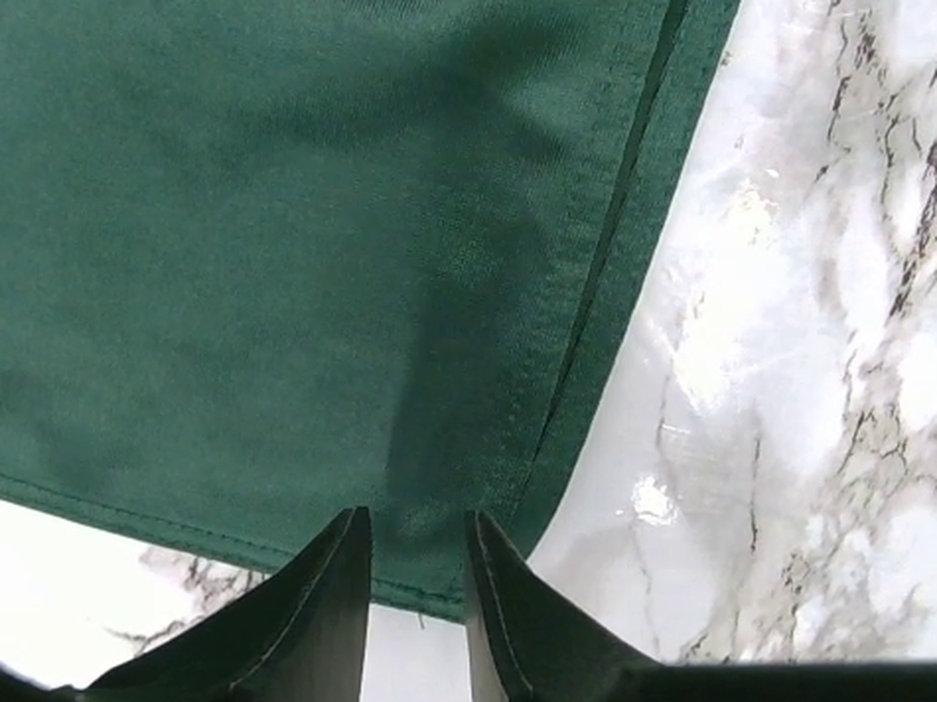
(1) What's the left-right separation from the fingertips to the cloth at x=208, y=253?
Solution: 41 mm left.
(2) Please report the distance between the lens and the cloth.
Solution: About 156 mm.
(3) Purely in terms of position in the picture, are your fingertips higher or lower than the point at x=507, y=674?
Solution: Higher.
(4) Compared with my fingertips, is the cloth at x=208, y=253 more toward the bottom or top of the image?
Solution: Top.
